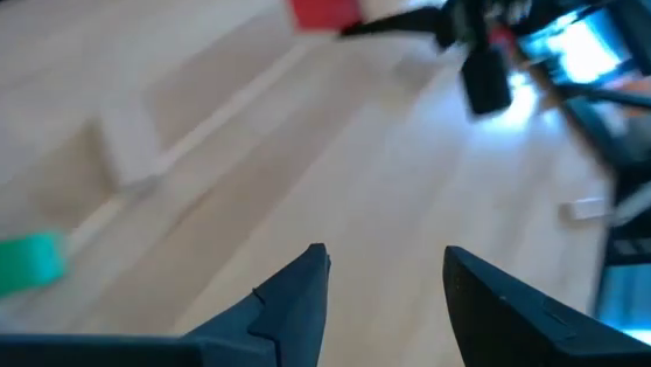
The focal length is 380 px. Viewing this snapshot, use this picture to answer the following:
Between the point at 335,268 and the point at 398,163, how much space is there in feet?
0.496

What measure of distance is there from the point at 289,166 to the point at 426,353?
239 mm

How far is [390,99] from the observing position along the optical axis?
0.459m

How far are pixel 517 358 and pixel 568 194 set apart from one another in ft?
2.267

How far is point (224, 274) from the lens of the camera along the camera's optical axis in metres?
0.304

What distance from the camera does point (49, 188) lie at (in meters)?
0.262

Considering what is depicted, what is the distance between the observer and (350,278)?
0.362m

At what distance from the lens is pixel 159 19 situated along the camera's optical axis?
0.335 meters

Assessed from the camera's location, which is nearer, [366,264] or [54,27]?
[54,27]

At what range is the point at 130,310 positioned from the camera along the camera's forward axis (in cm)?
26.6

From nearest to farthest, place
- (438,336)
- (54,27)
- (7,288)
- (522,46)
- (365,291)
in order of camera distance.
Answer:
(7,288)
(54,27)
(365,291)
(438,336)
(522,46)

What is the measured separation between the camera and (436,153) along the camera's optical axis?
47.6 cm

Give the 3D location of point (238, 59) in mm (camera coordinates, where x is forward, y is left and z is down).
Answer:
(365, 82, -118)

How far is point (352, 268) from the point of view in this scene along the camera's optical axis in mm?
367

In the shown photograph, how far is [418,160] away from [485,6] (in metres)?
0.245

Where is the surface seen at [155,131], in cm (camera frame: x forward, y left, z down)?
(30.8, 13.4, -4.1)

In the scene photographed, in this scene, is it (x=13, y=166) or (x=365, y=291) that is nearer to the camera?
(x=13, y=166)

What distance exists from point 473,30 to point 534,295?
20.6 centimetres

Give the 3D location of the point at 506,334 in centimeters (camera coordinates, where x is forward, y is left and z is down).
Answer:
(6.3, -3.1, 2.6)

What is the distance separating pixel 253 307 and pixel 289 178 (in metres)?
0.294

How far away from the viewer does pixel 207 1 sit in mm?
365

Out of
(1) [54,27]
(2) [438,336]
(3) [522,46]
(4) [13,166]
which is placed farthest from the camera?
(3) [522,46]

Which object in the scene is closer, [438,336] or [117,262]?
[117,262]
